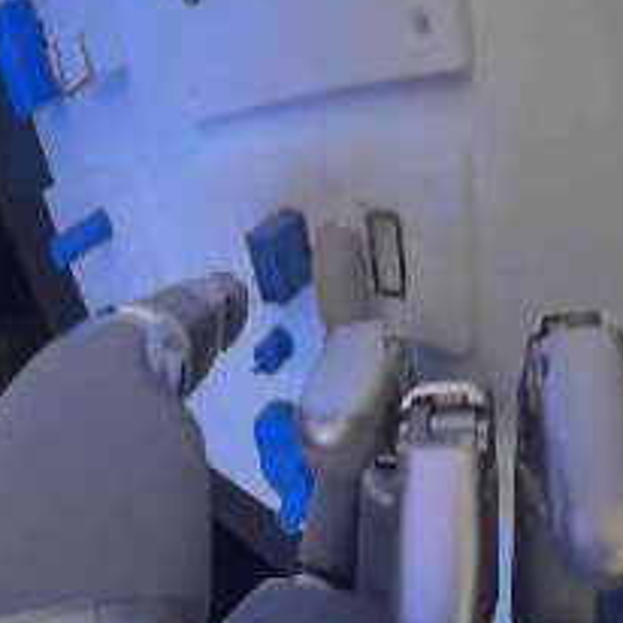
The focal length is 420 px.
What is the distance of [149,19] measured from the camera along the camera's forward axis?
145mm

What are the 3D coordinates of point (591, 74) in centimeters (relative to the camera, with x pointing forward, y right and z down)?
(7.9, 6.6, -4.5)

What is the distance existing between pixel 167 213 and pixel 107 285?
113mm

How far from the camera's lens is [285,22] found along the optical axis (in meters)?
0.111

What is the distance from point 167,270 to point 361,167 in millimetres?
136

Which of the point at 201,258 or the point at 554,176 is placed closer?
the point at 554,176

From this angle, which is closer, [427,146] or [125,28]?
[427,146]

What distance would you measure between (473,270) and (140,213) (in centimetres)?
17.3

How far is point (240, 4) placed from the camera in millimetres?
117

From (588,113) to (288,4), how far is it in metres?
0.083

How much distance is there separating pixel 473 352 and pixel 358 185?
5.6 cm

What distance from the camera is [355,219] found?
130mm

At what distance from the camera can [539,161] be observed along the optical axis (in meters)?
0.094

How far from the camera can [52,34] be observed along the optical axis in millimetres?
180

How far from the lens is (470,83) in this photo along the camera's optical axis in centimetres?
9.6

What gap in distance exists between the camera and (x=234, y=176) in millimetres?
158

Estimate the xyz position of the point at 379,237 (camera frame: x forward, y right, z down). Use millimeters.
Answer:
(126, 21, -18)

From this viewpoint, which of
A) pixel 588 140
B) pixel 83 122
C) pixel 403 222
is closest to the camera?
pixel 588 140

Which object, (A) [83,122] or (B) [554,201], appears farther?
(A) [83,122]

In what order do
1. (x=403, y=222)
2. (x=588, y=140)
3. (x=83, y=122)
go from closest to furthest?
1. (x=588, y=140)
2. (x=403, y=222)
3. (x=83, y=122)

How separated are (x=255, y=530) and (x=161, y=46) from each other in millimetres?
346

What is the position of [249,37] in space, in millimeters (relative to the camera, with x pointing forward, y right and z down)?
(121, -19, -70)

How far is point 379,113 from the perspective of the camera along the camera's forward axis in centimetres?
11.4
